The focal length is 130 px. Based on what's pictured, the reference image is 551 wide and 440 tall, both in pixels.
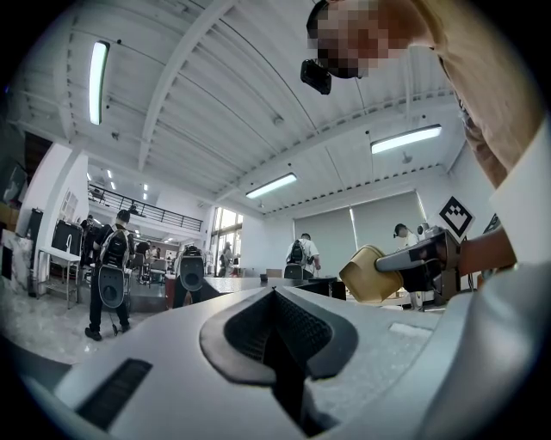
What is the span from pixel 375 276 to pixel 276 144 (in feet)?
7.152

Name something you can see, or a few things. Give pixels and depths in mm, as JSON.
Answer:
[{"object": "container", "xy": [369, 273], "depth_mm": 195}]

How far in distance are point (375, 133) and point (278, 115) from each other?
1527mm

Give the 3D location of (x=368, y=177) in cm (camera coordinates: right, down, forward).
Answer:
(214.6, -102.5, 254.5)

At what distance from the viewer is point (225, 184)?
113.96 inches

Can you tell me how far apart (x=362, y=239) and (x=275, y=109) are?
132.00 inches

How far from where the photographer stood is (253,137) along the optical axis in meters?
1.756

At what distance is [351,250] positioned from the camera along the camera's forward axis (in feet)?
10.070

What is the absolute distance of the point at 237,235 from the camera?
4.767 m

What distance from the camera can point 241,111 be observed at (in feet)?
4.445

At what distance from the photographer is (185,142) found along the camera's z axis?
169.3 centimetres

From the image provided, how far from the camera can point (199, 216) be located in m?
4.626

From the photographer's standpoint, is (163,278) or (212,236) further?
(212,236)

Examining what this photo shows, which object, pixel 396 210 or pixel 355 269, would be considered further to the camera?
pixel 396 210

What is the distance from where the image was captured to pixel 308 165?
235.5 centimetres

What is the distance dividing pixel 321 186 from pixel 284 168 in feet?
3.569

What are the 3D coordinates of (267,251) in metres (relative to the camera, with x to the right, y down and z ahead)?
(-0.258, 0.993, 4.244)

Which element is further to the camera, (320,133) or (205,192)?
(205,192)
